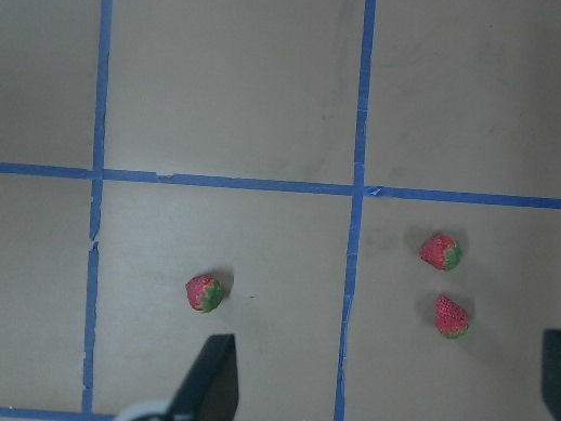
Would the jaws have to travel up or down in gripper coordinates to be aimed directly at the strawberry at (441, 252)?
down
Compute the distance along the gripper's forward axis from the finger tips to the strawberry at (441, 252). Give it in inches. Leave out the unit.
12
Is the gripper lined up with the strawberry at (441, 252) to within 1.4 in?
No.
